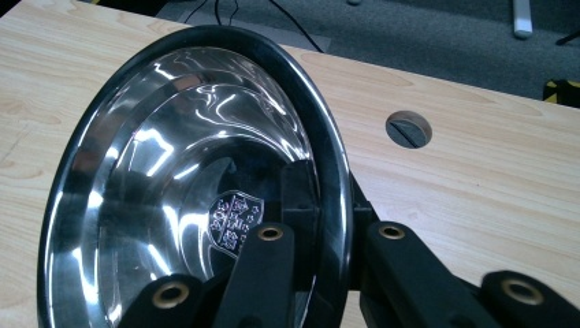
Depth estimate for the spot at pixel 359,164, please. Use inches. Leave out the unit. 11.9
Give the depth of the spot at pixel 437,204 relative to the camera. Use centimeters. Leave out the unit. 28.2
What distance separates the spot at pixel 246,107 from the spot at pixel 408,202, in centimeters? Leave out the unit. 22.0
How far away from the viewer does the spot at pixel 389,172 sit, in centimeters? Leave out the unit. 29.8
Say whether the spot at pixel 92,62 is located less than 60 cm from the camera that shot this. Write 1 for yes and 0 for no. 1
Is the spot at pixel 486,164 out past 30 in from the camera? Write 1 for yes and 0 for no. 0
